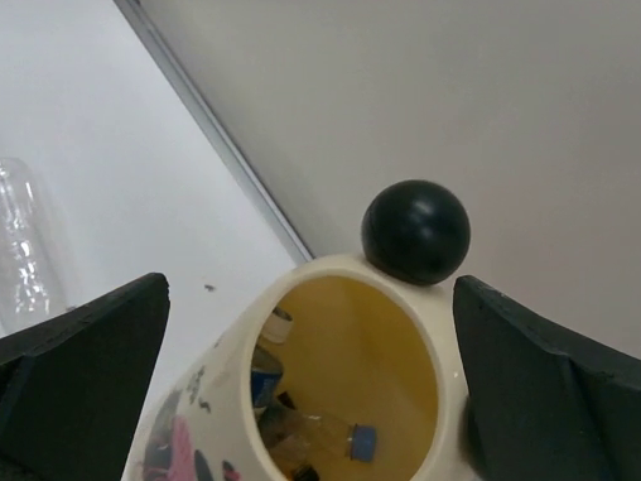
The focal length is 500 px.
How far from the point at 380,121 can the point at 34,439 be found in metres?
0.60

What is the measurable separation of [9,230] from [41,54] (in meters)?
0.31

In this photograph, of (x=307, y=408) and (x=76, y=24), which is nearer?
(x=307, y=408)

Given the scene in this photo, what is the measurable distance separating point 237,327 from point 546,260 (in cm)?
35.8

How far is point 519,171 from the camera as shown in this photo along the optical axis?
536mm

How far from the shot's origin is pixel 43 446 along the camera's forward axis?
0.286 feet

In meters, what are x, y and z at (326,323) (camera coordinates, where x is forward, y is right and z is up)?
(0.418, 0.005, -0.069)

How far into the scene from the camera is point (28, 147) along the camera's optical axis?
0.62 m

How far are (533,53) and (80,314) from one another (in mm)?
515

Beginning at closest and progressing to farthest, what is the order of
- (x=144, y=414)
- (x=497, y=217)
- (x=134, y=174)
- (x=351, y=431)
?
(x=351, y=431), (x=144, y=414), (x=497, y=217), (x=134, y=174)

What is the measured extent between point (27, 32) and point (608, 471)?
872mm

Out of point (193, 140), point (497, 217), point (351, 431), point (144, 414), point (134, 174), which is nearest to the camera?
point (351, 431)

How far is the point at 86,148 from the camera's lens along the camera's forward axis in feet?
2.17

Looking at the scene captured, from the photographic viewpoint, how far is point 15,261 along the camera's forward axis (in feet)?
1.76

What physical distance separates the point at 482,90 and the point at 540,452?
513 mm

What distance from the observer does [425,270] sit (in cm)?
32.1

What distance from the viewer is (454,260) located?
0.32m

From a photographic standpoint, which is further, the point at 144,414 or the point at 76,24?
the point at 76,24

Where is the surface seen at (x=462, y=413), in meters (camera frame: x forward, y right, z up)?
(0.301, 0.086, -0.104)

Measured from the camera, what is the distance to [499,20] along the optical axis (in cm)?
50.8

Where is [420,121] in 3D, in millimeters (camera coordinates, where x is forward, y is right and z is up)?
(599, 123, 145)

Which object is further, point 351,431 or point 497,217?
point 497,217

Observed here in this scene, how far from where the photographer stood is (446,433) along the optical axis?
292 millimetres
